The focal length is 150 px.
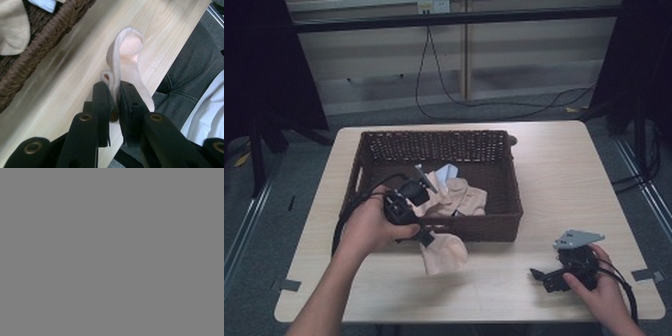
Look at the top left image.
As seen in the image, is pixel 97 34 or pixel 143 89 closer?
pixel 143 89

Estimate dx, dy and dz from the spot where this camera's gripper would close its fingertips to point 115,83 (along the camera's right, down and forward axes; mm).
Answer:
(4, -8, -2)

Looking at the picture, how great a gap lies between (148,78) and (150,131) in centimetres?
21.2

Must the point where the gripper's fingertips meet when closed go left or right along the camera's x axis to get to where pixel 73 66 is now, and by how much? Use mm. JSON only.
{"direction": "left", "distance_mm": 55}

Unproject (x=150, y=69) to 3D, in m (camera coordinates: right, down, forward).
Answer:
(0.065, -0.025, 0.271)

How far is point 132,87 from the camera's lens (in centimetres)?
10.3

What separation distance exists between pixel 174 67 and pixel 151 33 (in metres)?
0.194

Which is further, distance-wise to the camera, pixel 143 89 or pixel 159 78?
pixel 159 78

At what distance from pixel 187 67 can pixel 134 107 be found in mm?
396

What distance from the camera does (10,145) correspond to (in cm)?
19.2

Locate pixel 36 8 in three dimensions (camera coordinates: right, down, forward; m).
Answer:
(-0.099, -0.099, 0.190)

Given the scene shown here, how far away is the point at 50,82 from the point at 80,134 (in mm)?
167

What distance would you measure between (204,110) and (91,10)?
342 millimetres

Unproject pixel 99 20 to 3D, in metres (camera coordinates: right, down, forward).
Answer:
(-0.020, -0.097, 0.231)

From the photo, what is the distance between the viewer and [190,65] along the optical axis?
1.381 feet

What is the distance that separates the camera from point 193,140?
37.3 cm

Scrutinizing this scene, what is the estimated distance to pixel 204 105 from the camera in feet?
1.281

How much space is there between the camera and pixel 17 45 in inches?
6.97

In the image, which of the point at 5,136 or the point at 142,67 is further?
the point at 142,67

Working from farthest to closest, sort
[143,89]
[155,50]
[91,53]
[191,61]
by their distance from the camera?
[191,61] > [155,50] > [91,53] > [143,89]

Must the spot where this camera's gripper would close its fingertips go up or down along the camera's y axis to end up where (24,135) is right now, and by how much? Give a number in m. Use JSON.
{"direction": "down", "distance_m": 0.064}

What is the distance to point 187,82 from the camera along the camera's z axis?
429 mm

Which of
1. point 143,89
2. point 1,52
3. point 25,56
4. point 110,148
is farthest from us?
point 110,148

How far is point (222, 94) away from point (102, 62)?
1.092ft

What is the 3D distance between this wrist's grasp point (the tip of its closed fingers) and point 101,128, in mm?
37

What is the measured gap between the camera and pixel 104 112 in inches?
3.19

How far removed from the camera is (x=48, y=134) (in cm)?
21.0
